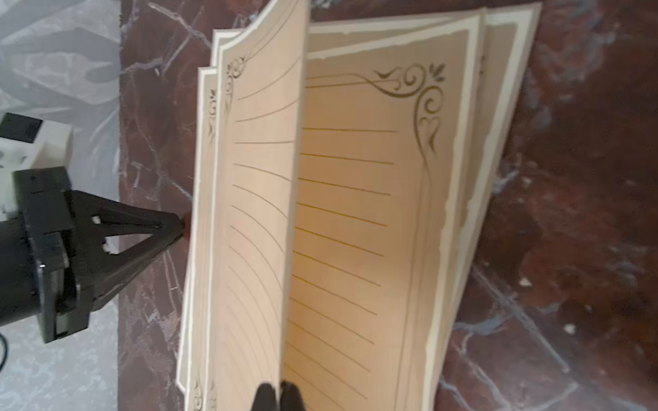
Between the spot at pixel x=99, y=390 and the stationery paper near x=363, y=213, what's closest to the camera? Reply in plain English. That would be the stationery paper near x=363, y=213.
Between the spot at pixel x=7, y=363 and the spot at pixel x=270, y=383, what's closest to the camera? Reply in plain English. That would be the spot at pixel x=270, y=383.
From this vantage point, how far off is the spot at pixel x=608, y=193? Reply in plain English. Its depth is about 11.2 cm.
